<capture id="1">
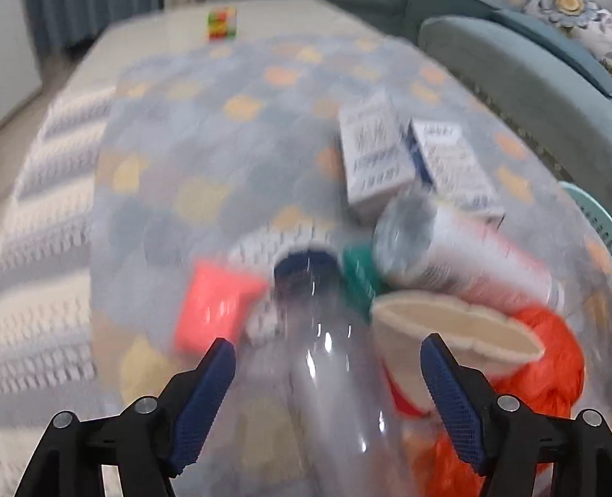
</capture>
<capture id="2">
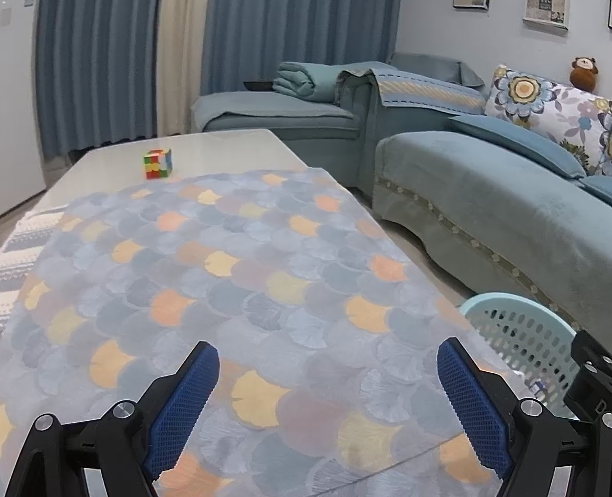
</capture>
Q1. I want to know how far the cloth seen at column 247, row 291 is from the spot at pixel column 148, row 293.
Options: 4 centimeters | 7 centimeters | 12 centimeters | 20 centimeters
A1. 12 centimeters

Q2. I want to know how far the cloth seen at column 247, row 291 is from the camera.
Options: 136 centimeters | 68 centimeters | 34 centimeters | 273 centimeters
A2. 34 centimeters

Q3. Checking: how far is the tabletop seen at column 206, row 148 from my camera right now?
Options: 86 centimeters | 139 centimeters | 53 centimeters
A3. 86 centimeters

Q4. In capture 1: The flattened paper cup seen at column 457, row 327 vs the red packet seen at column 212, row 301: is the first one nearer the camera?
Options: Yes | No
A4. Yes

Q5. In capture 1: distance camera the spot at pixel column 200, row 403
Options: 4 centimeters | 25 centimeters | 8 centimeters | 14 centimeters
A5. 8 centimeters

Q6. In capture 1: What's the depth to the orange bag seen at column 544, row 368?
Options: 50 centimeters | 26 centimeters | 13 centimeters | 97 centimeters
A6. 13 centimeters

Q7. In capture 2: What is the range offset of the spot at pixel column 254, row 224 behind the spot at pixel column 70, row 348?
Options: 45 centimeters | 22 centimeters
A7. 22 centimeters

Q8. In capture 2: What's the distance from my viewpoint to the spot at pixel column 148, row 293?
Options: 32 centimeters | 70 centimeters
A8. 32 centimeters

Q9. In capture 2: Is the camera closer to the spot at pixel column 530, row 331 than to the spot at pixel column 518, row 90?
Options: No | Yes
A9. Yes

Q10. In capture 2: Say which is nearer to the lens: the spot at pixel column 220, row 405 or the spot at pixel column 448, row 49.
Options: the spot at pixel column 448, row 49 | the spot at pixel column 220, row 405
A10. the spot at pixel column 220, row 405

